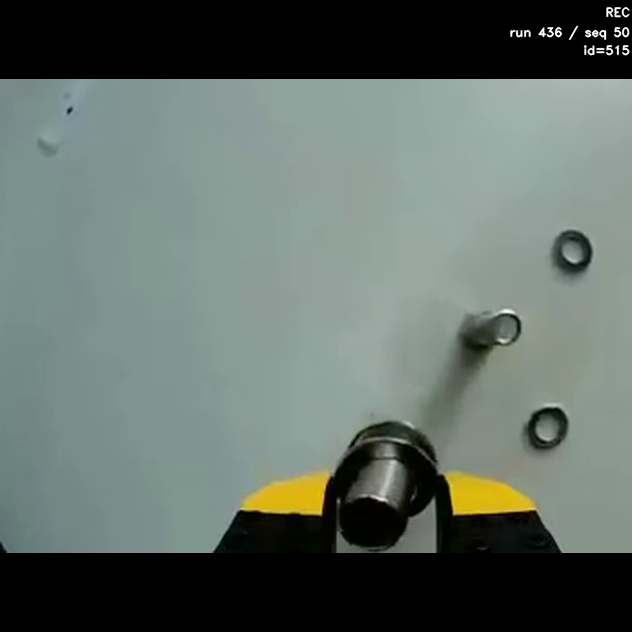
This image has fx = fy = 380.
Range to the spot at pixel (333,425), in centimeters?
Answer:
16.5
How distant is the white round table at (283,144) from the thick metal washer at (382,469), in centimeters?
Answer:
16.3
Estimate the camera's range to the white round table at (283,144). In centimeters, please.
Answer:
18.6
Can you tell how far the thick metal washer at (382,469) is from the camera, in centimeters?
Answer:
10.1
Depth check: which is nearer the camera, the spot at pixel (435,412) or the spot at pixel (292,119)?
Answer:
spot at pixel (435,412)
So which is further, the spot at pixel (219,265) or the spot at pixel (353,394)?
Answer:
spot at pixel (219,265)
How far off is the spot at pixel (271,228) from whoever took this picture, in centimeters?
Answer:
18.3
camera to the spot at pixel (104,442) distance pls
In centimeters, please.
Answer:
20.9
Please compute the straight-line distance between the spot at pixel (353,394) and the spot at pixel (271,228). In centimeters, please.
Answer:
8.8
